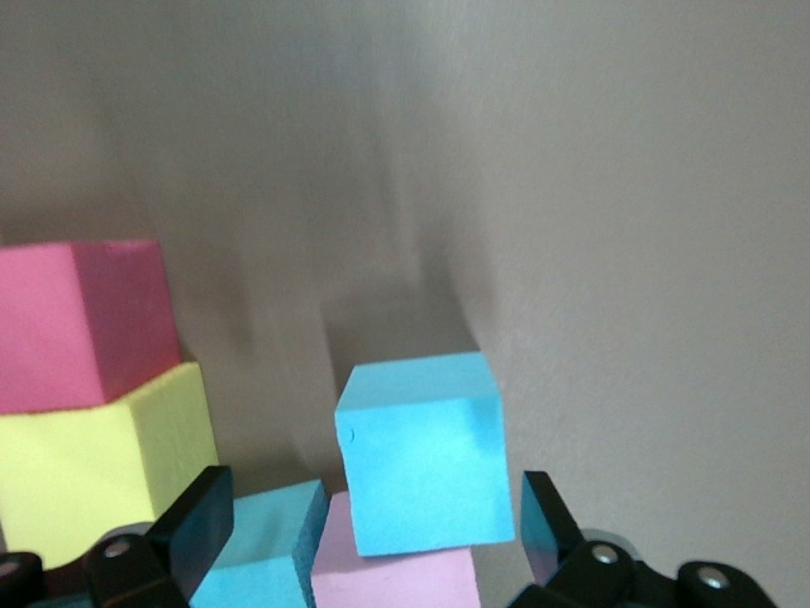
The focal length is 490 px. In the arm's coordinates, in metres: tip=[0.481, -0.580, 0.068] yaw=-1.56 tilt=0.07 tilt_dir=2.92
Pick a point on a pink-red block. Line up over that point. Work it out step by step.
Pink-red block: at (82, 317)
Going straight down, the gripper lands at: (379, 487)
Error right in the image ≈ -0.106 m
Error up in the image ≈ 0.058 m
Image right, in the arm's axes = (cos(yaw), sin(yaw)) = (cos(-1.56), sin(-1.56)) = (0.011, -1.000)
Image up, in the arm's axes = (-sin(yaw), cos(yaw)) = (1.000, 0.011)
Move = error right × image right + error up × image up = -0.106 × (0.011, -1.000) + 0.058 × (1.000, 0.011) = (0.057, 0.107) m
New position = tip + move = (0.481, -0.580) + (0.057, 0.107) = (0.538, -0.473) m
Length of the move = √(0.057² + 0.107²) = 0.121 m
Lined up to begin with (within 0.02 m)? 0.121 ≥ 0.02, so no
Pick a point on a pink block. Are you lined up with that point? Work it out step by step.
Pink block: at (392, 578)
Going straight down, the gripper lands at: (379, 487)
Error right in the image ≈ 0.004 m
Error up in the image ≈ -0.034 m
Image right, in the arm's axes = (cos(yaw), sin(yaw)) = (cos(-1.56), sin(-1.56)) = (0.011, -1.000)
Image up, in the arm's axes = (-sin(yaw), cos(yaw)) = (1.000, 0.011)
Move = error right × image right + error up × image up = 0.004 × (0.011, -1.000) + (-0.034) × (1.000, 0.011) = (-0.034, -0.004) m
New position = tip + move = (0.481, -0.580) + (-0.034, -0.004) = (0.447, -0.584) m
Length of the move = √((-0.034)² + (-0.004)²) = 0.034 m
Lined up (within 0.02 m)? 0.034 ≥ 0.02, so no
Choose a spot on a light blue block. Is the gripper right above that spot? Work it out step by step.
Light blue block: at (424, 454)
Going straight down, the gripper lands at: (379, 487)
Error right in the image ≈ 0.016 m
Error up in the image ≈ 0.012 m
Image right, in the arm's axes = (cos(yaw), sin(yaw)) = (cos(-1.56), sin(-1.56)) = (0.011, -1.000)
Image up, in the arm's axes = (-sin(yaw), cos(yaw)) = (1.000, 0.011)
Move = error right × image right + error up × image up = 0.016 × (0.011, -1.000) + 0.012 × (1.000, 0.011) = (0.012, -0.016) m
New position = tip + move = (0.481, -0.580) + (0.012, -0.016) = (0.493, -0.596) m
Length of the move = √(0.012² + (-0.016)²) = 0.02000 m
Lined up (within 0.02 m)? 0.02000 ≥ 0.02, so no
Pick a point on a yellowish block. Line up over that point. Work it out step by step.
Yellowish block: at (101, 461)
Going straight down, the gripper lands at: (379, 487)
Error right in the image ≈ -0.103 m
Error up in the image ≈ 0.005 m
Image right, in the arm's axes = (cos(yaw), sin(yaw)) = (cos(-1.56), sin(-1.56)) = (0.011, -1.000)
Image up, in the arm's axes = (-sin(yaw), cos(yaw)) = (1.000, 0.011)
Move = error right × image right + error up × image up = -0.103 × (0.011, -1.000) + 0.005 × (1.000, 0.011) = (0.004, 0.103) m
New position = tip + move = (0.481, -0.580) + (0.004, 0.103) = (0.485, -0.477) m
Length of the move = √(0.004² + 0.103²) = 0.103 m
Lined up to begin with (within 0.02 m)? 0.103 ≥ 0.02, so no
